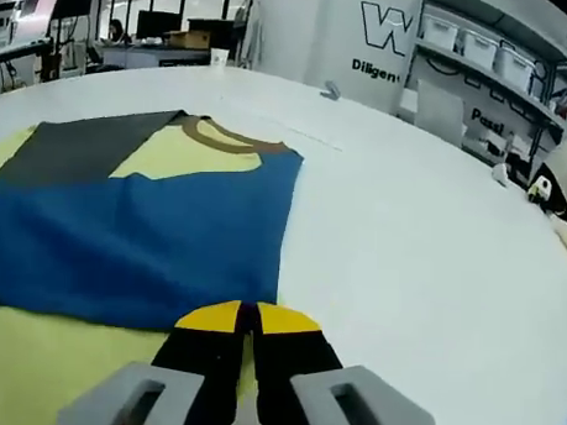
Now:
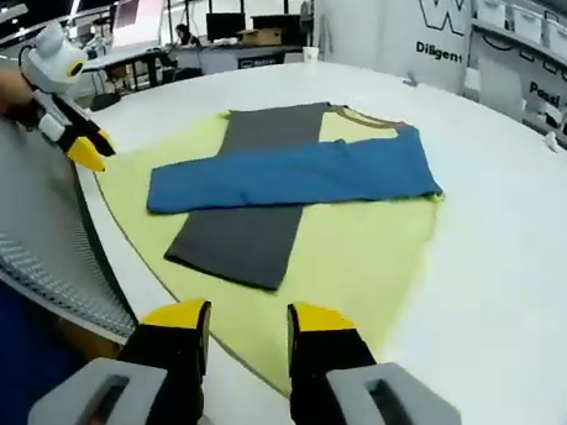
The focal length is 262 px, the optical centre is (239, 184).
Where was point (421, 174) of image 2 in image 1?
[255, 261]
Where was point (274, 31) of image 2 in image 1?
[203, 34]
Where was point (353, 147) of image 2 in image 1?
[155, 189]
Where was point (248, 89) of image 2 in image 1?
[110, 92]
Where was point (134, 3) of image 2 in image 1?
out of view
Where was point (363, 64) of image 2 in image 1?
[292, 77]
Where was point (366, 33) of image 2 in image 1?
[300, 46]
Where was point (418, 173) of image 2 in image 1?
[246, 258]
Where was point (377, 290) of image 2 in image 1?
out of view
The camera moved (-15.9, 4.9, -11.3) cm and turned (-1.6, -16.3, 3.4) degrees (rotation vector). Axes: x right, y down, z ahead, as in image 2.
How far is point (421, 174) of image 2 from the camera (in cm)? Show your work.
In image 1: (255, 261)
Lens distortion: too large to triangulate
Depth ≈ 24.9 cm
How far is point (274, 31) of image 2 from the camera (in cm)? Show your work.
In image 1: (203, 34)
Lens distortion: too large to triangulate
Depth ≈ 232.5 cm
